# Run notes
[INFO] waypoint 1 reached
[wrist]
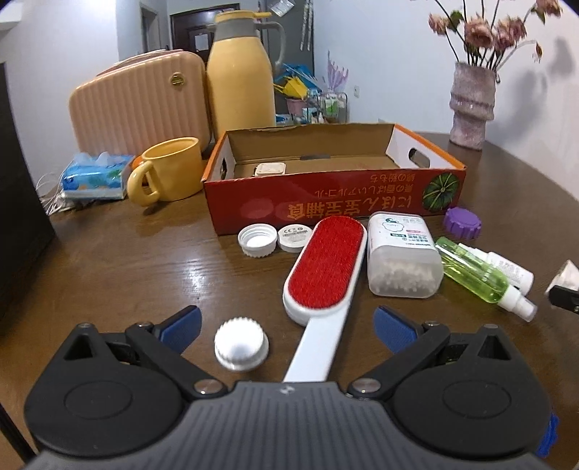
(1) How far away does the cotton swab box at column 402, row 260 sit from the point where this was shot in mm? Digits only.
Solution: 206
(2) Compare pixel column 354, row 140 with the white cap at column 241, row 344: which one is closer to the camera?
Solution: white cap at column 241, row 344
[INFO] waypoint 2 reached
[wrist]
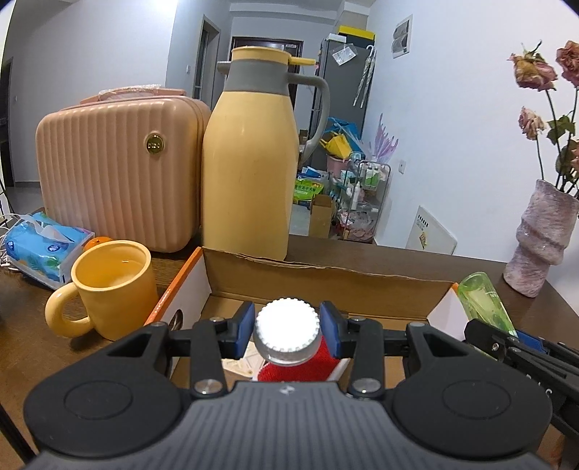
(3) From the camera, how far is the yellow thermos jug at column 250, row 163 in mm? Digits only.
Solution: 326
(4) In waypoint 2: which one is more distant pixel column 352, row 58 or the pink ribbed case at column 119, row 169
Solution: pixel column 352, row 58
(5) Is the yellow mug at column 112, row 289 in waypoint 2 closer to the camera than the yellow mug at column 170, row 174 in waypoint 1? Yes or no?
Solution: yes
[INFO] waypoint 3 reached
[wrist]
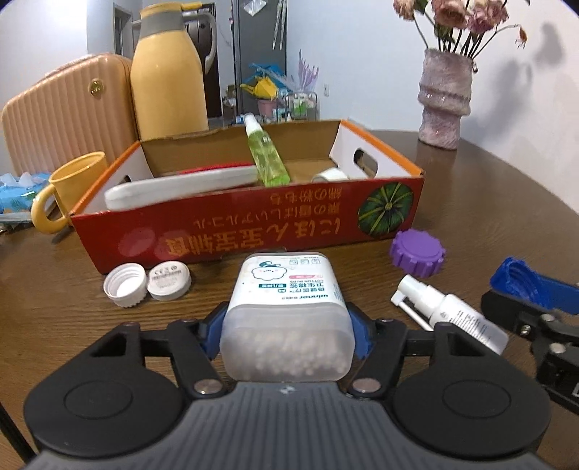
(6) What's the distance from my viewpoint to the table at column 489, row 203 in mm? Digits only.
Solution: 336
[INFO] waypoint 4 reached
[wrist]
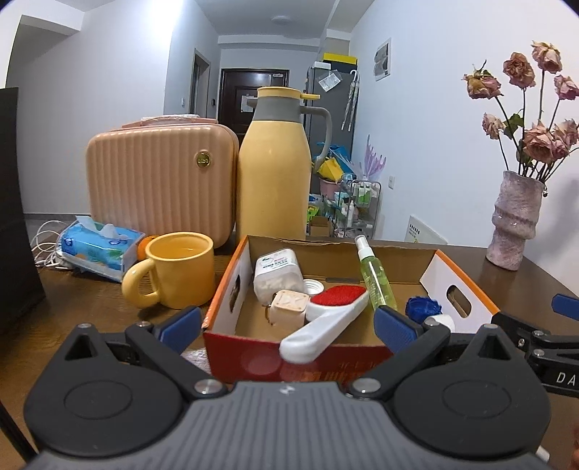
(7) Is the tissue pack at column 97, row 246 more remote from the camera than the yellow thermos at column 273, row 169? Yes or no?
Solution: no
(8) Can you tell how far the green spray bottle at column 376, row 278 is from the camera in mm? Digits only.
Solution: 355
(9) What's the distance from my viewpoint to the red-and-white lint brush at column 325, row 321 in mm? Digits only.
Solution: 220
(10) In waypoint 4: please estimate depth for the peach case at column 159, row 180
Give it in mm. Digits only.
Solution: 430
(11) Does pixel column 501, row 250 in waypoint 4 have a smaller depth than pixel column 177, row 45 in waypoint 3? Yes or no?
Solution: no
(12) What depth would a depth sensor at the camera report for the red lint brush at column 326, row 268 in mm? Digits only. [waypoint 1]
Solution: 221
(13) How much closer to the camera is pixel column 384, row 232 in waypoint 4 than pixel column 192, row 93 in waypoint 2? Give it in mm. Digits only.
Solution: 983
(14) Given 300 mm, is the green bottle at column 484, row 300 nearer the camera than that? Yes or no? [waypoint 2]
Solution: yes
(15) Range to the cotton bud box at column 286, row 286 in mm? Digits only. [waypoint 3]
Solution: 138
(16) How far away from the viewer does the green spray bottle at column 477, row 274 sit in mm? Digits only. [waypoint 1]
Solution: 204
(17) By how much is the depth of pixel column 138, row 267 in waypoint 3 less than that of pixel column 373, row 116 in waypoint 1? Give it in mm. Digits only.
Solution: 1363
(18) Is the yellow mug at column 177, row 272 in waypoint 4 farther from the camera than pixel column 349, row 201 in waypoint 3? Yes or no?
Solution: yes
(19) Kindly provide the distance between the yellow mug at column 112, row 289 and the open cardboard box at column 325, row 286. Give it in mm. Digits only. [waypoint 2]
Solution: 234
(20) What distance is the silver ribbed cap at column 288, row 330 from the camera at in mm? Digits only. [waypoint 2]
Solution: 129
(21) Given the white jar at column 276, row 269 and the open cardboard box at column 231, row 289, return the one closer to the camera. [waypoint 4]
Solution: open cardboard box
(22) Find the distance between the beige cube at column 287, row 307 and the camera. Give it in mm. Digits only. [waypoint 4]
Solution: 312
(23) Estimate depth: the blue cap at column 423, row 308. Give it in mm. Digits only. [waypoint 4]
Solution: 337
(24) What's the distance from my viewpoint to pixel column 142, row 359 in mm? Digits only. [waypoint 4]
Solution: 74
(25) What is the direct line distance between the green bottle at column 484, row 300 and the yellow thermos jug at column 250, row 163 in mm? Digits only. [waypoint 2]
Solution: 293
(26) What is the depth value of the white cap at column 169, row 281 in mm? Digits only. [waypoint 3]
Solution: 206
